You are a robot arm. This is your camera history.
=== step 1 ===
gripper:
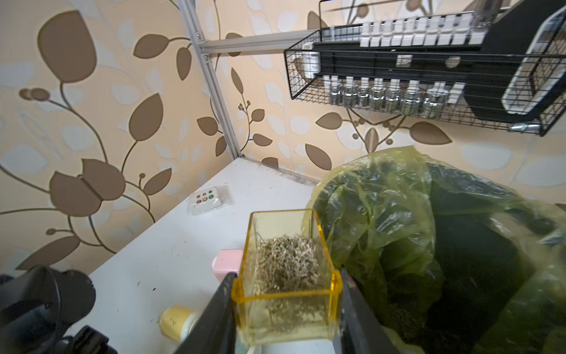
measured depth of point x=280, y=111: 26.0 inches.
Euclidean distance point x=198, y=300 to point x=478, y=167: 27.5 inches.
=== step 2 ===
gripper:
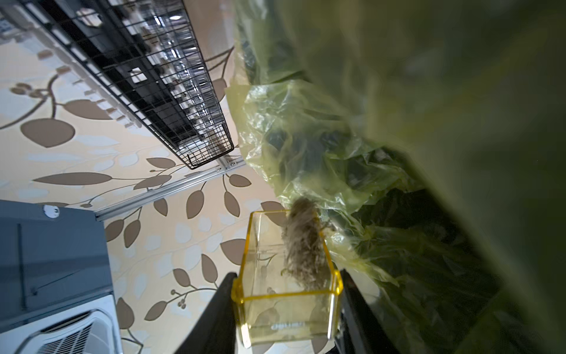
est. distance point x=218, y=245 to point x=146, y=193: 15.1 inches.
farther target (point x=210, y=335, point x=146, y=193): Point x=146, y=193.
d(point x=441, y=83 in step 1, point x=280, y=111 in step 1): 18.1 inches.
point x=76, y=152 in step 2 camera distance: 20.1 inches.
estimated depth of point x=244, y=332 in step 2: 3.2 inches.
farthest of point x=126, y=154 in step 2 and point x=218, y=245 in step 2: Point x=218, y=245 in step 2.
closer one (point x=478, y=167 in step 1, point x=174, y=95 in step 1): Point x=478, y=167 in step 1.
